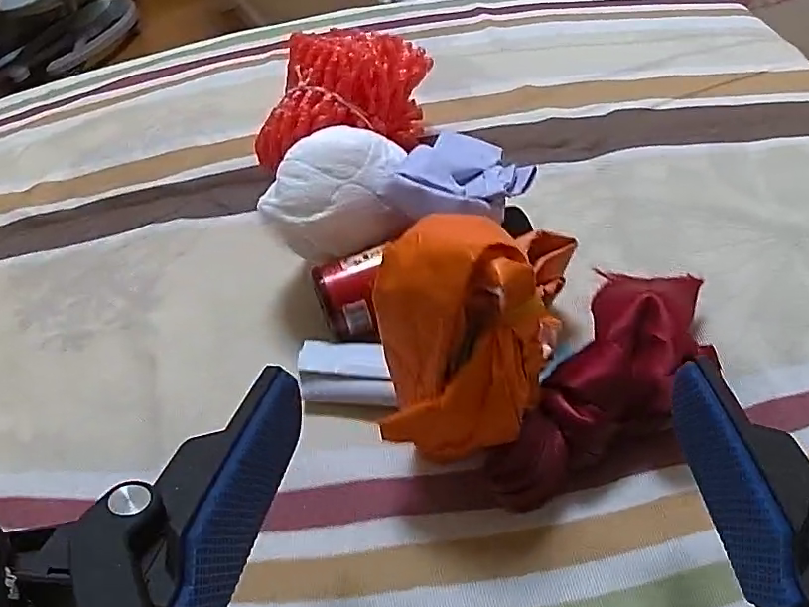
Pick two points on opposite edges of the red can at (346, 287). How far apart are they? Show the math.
Actual size ≈ 2.5 cm
Edges: (345, 340), (348, 258)
Size in the image = sqrt((348 - 345)^2 + (340 - 258)^2) = 82 px
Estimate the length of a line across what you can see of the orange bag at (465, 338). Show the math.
Actual size ≈ 5.3 cm
Edges: (459, 215), (471, 453)
Size in the image = sqrt((471 - 459)^2 + (453 - 215)^2) = 238 px
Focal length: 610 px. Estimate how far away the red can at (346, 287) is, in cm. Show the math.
Depth = focal length * actual size / size in the image = 610 * 2.5 / 82 = 18.6 cm
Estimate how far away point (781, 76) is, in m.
0.299
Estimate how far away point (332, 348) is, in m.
0.171
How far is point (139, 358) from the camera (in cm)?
18.1
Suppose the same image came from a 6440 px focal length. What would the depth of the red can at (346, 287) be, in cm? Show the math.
Depth = focal length * actual size / size in the image = 6440 * 2.5 / 82 = 196.3 cm
